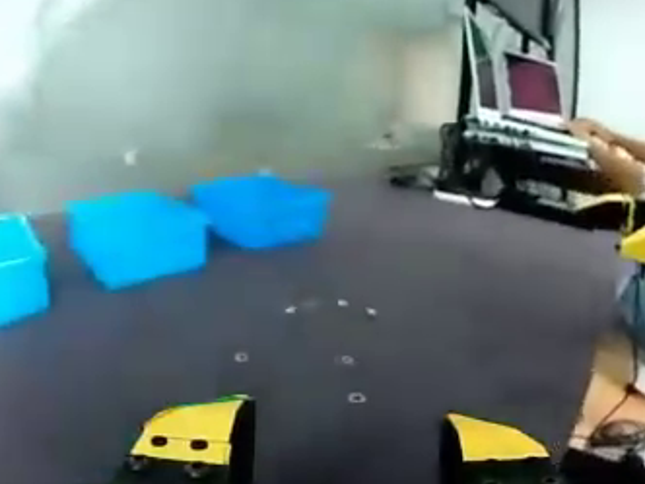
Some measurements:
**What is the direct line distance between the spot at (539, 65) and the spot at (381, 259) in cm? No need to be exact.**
135 cm

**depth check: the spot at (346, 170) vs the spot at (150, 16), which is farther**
the spot at (346, 170)

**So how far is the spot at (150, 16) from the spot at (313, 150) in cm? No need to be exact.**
50 cm

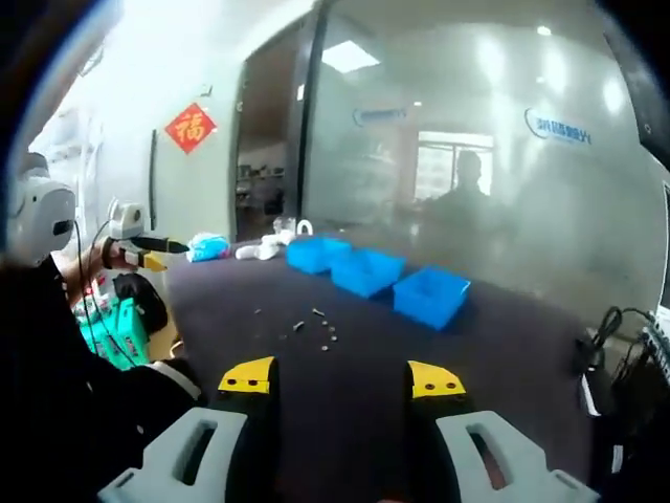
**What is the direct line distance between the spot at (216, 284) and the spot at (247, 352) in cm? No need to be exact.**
26 cm

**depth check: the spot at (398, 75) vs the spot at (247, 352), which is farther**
the spot at (398, 75)

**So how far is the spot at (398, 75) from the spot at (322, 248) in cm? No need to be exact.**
71 cm

